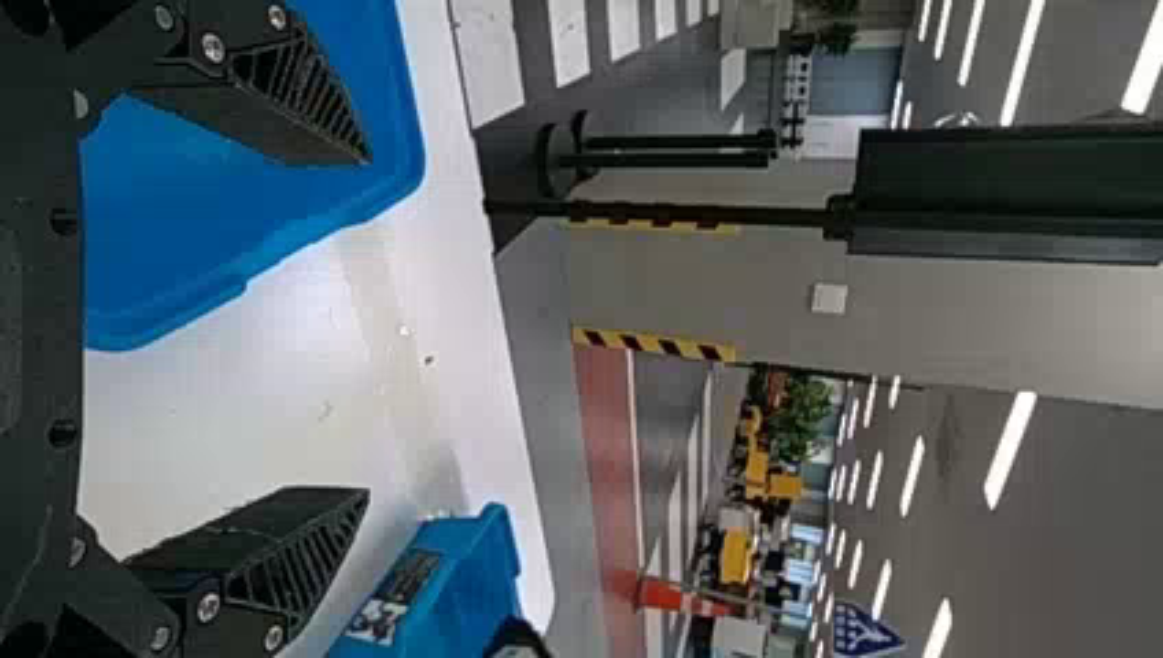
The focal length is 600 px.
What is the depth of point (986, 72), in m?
5.970
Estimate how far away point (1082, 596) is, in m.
3.251
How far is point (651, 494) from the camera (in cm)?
498.8
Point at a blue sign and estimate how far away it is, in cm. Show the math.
Location: (862, 631)
Opposite edges: (835, 630), (895, 630)
Size in pixels = 895 - 835 = 60 px
Real size: about 40.6 cm
Depth = focal length * real size / size in pixels = 600 * 40.6 / 60 = 406.0 cm
